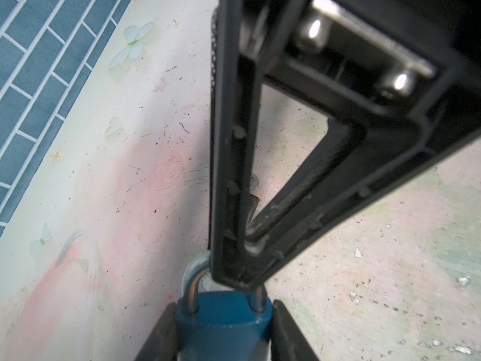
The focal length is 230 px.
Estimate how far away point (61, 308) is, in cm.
28.9
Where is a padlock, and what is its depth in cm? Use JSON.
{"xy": [223, 320], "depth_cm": 8.1}
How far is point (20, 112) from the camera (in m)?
0.422
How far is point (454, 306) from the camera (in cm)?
15.5
